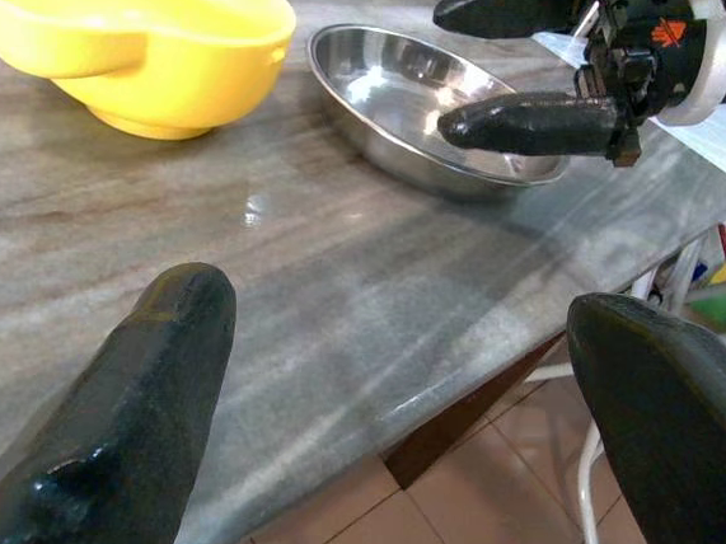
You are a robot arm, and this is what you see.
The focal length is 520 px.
Input: The spot at pixel column 530, row 511 nearer to the lens than the spot at pixel column 78, row 273? Return a boolean.
Output: False
Input: Report the depth value at the spot at pixel column 202, row 83. (in mm) Digits only.
Output: 187
Input: From this vantage point, how far off is the spot at pixel column 205, row 503? (in mm) Digits only.
Output: 128
